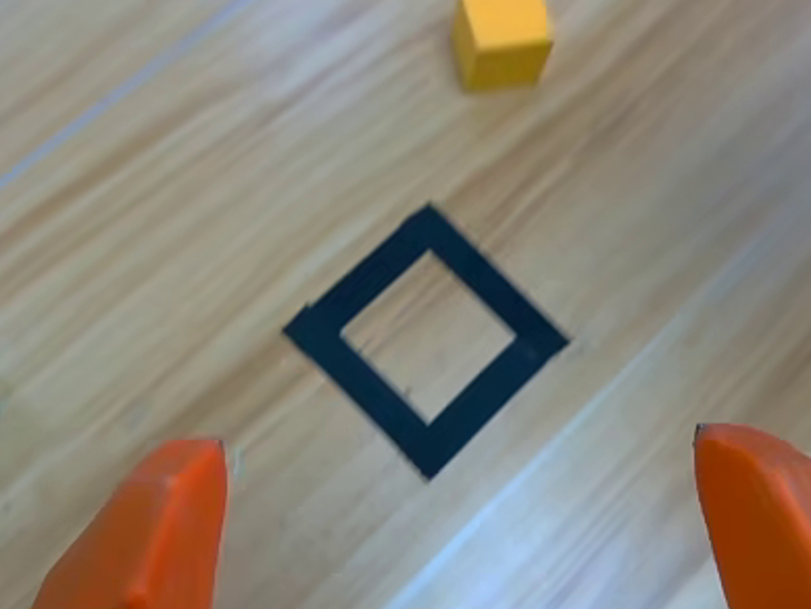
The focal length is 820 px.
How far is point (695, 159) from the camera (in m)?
0.437
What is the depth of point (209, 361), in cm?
39.5
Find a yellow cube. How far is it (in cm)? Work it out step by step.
Pixel: (503, 30)
Edge pixels: (456, 40), (549, 26)
Span in the image = sqrt((549 - 456)^2 + (40 - 26)^2) = 94 px
True span ≈ 4.7 cm
Distance from the camera = focal length * true span / span in the image = 820 * 4.7 / 94 = 41.0 cm
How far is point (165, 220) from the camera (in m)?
0.410
